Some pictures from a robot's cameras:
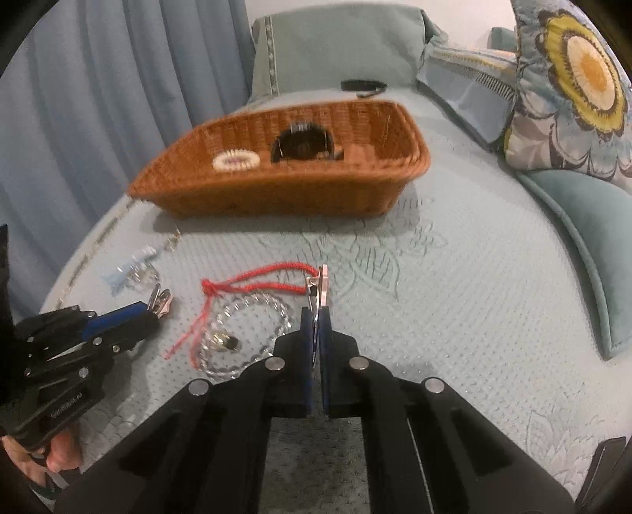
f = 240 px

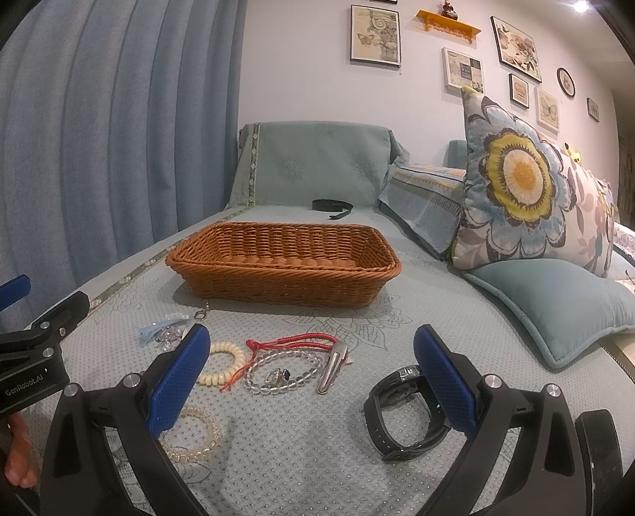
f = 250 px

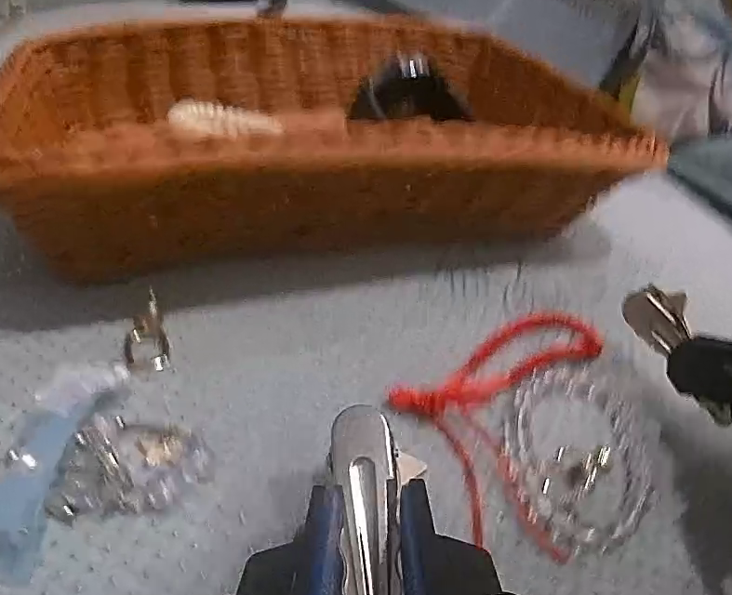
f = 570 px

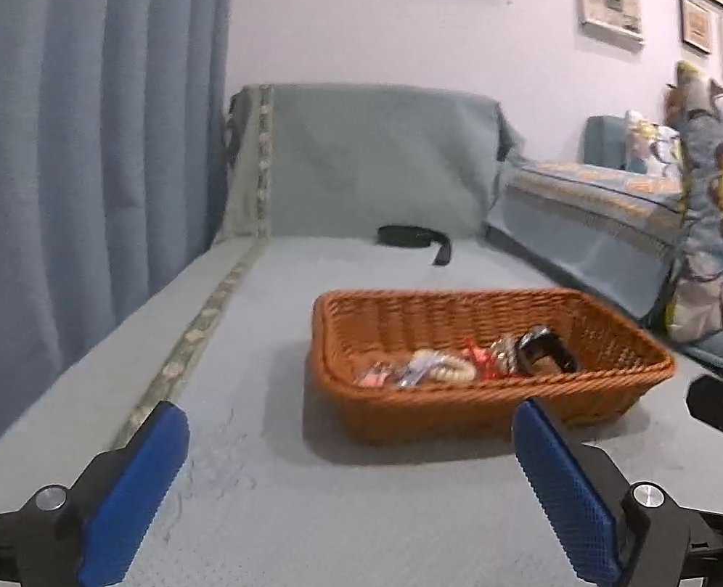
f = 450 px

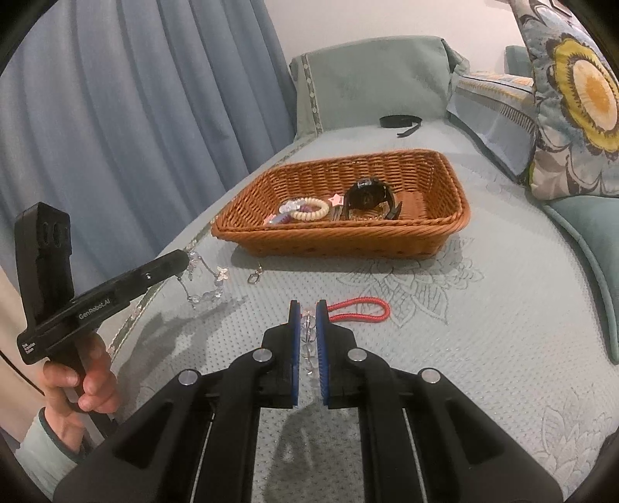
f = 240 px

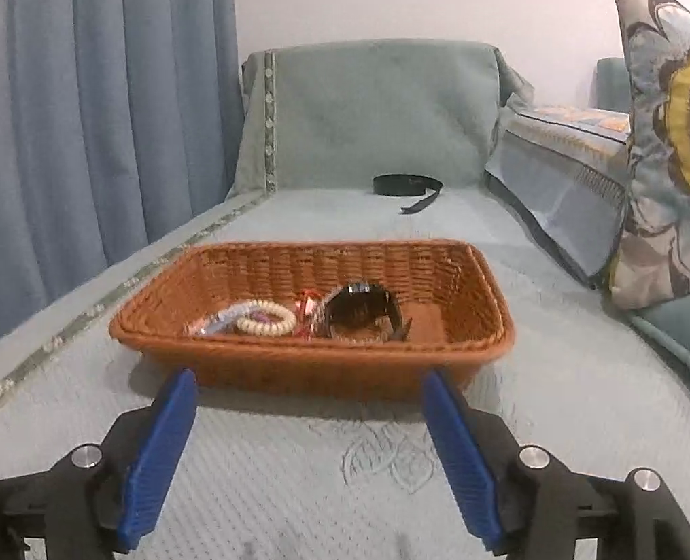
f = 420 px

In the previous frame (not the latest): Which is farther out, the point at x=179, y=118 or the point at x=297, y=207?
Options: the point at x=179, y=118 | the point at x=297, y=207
the point at x=179, y=118
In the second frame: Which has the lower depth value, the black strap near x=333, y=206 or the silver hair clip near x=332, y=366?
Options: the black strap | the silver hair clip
the silver hair clip
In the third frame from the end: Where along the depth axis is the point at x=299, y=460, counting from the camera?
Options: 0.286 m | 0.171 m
0.286 m
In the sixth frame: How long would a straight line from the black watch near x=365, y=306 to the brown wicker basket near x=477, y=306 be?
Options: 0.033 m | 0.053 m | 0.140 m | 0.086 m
0.086 m
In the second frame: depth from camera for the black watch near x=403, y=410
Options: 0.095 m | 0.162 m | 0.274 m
0.162 m
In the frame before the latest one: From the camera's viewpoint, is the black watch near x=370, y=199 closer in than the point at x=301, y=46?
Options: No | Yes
Yes
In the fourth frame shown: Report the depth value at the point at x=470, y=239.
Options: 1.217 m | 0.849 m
1.217 m
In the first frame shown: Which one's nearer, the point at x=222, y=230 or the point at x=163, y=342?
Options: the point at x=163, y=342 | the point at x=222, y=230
the point at x=163, y=342
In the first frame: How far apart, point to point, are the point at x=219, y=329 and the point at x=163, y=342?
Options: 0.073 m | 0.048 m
0.048 m
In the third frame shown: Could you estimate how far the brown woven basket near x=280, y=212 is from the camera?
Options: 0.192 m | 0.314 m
0.192 m
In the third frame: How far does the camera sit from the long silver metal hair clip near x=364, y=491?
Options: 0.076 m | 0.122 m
0.122 m
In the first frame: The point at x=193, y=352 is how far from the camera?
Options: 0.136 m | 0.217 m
0.136 m
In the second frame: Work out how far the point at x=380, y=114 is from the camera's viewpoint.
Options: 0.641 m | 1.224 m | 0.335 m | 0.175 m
1.224 m
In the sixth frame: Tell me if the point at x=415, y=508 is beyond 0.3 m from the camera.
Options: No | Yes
No
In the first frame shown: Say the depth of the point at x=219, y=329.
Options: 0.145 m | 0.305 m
0.145 m
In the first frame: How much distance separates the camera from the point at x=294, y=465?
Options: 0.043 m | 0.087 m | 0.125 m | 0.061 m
0.087 m
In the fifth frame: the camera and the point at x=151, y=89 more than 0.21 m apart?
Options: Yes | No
Yes
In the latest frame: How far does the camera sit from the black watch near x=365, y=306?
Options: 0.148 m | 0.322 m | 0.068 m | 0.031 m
0.322 m
